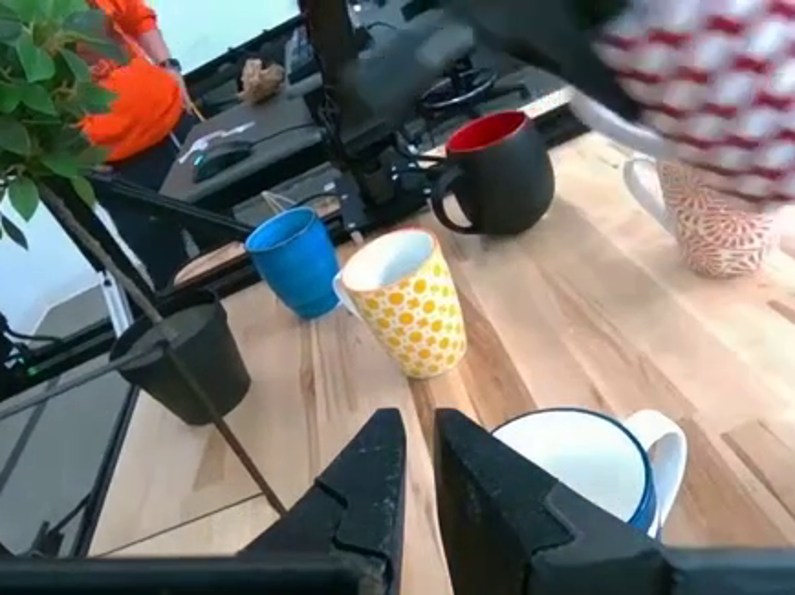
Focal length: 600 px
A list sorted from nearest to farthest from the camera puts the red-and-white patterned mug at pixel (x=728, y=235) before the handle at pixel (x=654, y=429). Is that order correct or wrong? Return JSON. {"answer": "wrong"}
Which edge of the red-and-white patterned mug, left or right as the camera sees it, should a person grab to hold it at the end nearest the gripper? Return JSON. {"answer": "left"}
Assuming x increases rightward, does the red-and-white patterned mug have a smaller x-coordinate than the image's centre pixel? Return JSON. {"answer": "no"}
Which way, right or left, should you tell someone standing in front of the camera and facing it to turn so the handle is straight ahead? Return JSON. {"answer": "left"}
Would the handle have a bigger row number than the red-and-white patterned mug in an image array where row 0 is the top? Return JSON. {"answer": "yes"}
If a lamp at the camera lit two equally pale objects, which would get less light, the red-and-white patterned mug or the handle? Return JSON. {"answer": "the red-and-white patterned mug"}
